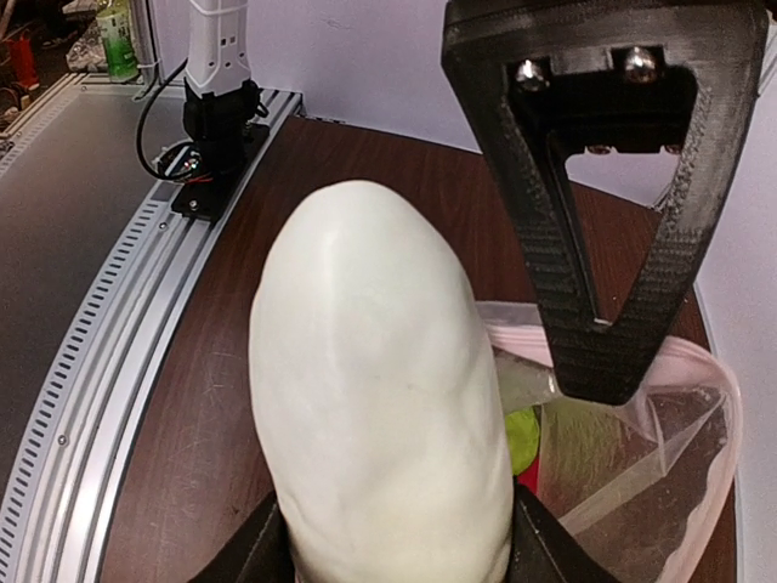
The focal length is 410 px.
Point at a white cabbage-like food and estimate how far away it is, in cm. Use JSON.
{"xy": [379, 389], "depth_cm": 6.7}
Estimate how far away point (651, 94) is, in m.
0.060
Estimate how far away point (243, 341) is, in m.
0.389
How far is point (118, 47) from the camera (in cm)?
55.7
